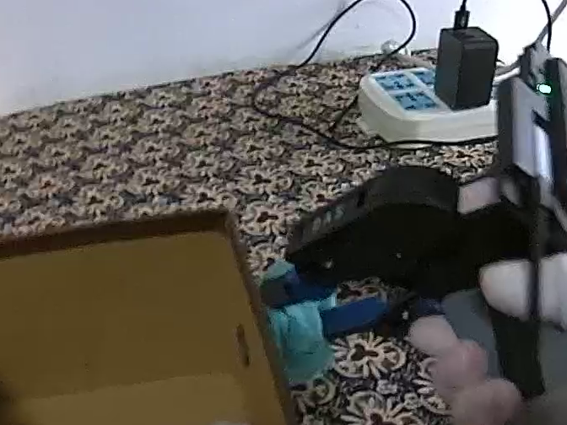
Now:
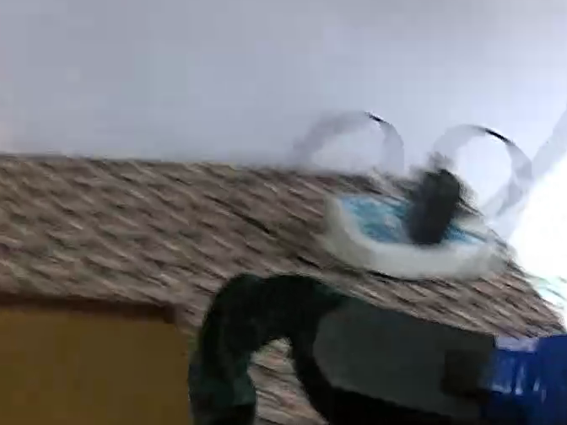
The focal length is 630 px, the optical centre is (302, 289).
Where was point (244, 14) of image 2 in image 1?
out of view
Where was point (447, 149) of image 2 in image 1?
[475, 4]
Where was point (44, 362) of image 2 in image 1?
[78, 298]
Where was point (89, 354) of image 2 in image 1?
[122, 279]
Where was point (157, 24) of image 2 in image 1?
out of view
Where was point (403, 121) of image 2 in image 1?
out of view
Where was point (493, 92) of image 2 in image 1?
out of view
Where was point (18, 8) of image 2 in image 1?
out of view
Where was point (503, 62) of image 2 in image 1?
out of view
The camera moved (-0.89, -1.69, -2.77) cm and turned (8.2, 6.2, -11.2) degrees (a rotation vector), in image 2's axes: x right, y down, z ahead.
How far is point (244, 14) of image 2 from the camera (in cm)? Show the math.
Same point in image 1: out of view, so can't triangulate
Depth by eye ≈ 59.6 cm
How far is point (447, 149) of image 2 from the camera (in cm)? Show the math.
Same point in image 1: (475, 4)
Lens distortion: too large to triangulate
Depth by eye ≈ 77.0 cm
